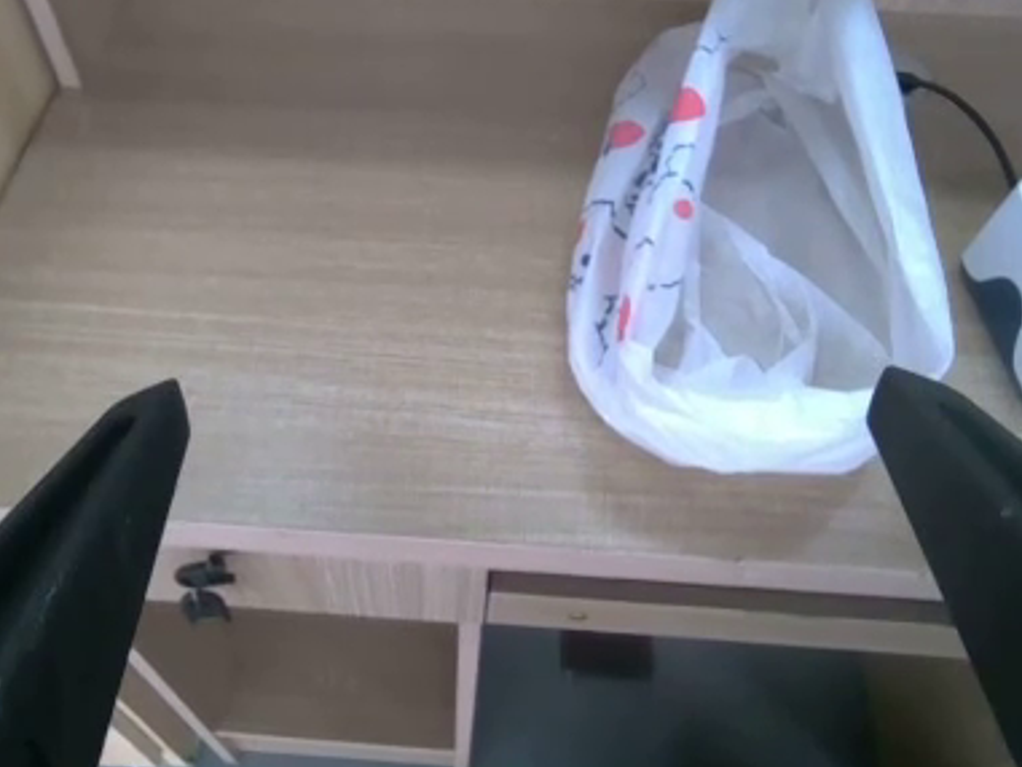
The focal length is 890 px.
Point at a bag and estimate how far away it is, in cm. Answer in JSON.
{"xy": [755, 282], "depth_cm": 50.6}
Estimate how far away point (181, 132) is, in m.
0.589
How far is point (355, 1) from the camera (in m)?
0.676
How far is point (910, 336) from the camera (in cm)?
41.8
